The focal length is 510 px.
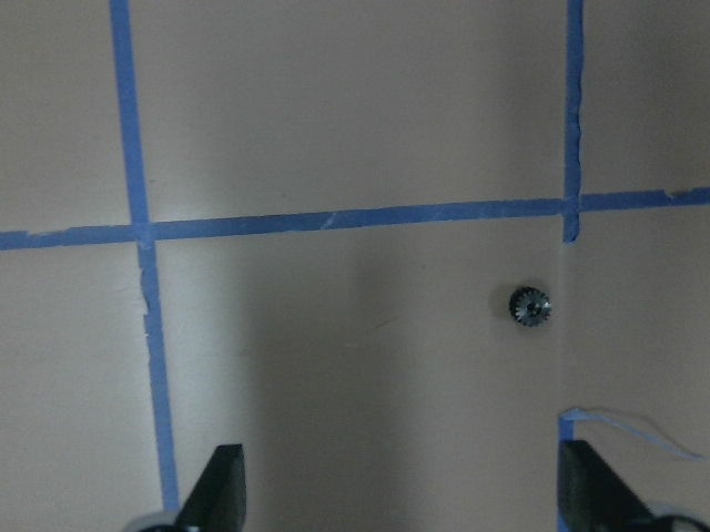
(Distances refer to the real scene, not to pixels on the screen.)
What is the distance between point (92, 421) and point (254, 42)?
23.5 cm

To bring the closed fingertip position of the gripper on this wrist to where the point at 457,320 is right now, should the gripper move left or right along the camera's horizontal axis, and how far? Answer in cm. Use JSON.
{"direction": "right", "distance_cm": 4.6}

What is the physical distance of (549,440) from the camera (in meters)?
0.315

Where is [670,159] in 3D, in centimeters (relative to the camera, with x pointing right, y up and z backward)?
(17.8, 6.2, -29.3)

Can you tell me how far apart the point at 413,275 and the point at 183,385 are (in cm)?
14.8

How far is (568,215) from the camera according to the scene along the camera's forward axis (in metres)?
0.295

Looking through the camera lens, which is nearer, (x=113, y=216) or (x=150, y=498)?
(x=113, y=216)

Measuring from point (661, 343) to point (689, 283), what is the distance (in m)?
0.039

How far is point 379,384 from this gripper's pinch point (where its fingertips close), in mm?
145

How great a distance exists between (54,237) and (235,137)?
0.378ft

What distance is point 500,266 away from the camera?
298mm

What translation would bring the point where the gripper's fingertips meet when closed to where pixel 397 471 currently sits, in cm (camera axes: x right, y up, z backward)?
(1.2, -6.7, -15.3)

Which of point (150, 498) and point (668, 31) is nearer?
point (668, 31)

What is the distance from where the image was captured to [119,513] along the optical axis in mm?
310

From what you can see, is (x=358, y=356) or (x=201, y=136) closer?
(x=201, y=136)

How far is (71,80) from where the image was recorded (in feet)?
0.898

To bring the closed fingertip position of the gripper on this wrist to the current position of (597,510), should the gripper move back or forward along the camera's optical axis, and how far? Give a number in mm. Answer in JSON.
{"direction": "back", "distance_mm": 39}

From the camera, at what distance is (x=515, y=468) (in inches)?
12.45

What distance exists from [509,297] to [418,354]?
0.063m

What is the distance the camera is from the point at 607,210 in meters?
0.296

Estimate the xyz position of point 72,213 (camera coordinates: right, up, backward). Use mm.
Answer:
(-157, 30, -284)

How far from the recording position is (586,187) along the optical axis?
293 millimetres

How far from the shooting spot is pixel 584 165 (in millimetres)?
291

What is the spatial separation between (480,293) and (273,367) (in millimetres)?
129

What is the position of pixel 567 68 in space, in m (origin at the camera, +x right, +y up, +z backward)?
(0.115, 0.110, -0.283)
